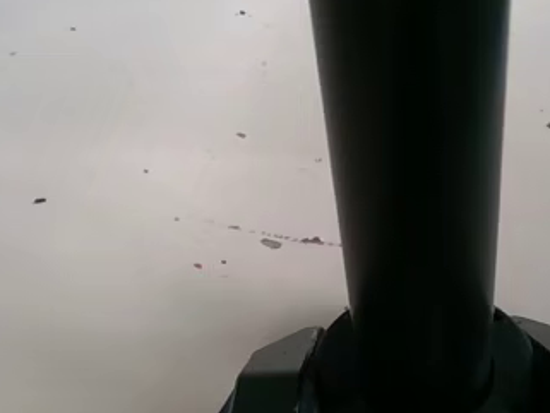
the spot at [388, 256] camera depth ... 0.065 metres
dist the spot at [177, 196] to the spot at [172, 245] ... 0.017 metres
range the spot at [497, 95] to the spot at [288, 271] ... 0.083 metres
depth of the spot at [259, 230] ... 0.149 metres
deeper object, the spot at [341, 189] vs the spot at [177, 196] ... the spot at [177, 196]
